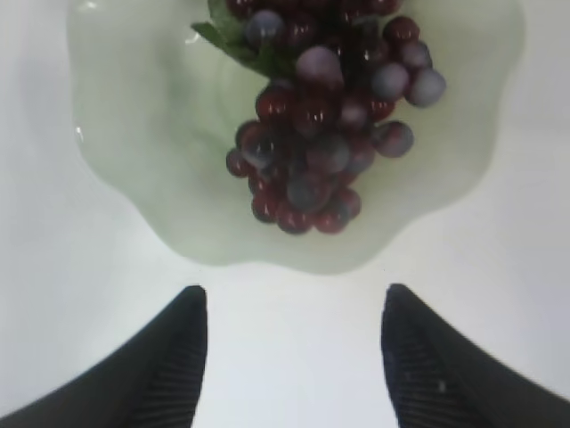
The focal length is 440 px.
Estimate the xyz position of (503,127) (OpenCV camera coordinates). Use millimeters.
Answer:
(123, -40, 249)

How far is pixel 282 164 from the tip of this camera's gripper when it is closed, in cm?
9.2

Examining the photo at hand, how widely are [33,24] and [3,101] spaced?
5.2 centimetres

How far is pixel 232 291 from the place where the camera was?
0.263 metres

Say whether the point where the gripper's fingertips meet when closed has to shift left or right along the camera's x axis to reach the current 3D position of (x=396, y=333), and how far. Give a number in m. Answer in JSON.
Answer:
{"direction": "right", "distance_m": 0.024}

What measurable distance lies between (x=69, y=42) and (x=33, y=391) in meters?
0.217

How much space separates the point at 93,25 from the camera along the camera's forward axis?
263 millimetres

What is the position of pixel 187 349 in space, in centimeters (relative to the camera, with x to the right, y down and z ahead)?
(-2.2, 3.4, 10.0)

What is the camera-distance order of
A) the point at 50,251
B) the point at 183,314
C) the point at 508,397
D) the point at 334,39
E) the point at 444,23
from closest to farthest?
1. the point at 508,397
2. the point at 183,314
3. the point at 334,39
4. the point at 444,23
5. the point at 50,251

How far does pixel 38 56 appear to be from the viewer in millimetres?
276

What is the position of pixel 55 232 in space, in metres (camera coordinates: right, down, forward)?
(-0.142, 0.020, 0.274)

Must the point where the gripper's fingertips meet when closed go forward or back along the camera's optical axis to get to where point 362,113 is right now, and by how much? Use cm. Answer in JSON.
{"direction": "forward", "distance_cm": 7.2}

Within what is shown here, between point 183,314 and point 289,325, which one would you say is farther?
point 289,325

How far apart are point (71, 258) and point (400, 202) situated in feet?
0.664

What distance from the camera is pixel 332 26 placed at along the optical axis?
0.207 m

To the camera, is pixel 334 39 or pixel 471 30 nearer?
pixel 334 39

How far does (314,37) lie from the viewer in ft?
0.671

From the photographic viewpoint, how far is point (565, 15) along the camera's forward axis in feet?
0.807

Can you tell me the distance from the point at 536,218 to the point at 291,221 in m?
0.142

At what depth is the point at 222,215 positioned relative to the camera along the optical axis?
264mm

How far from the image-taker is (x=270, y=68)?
0.673 ft

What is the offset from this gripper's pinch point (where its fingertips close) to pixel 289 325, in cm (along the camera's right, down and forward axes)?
(0.0, 4.3, 13.9)

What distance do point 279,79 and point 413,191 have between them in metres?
0.105

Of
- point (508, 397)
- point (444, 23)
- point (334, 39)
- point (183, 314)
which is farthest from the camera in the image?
point (444, 23)

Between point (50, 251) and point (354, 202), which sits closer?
point (354, 202)

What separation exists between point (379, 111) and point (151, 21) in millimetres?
144

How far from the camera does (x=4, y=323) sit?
277 mm
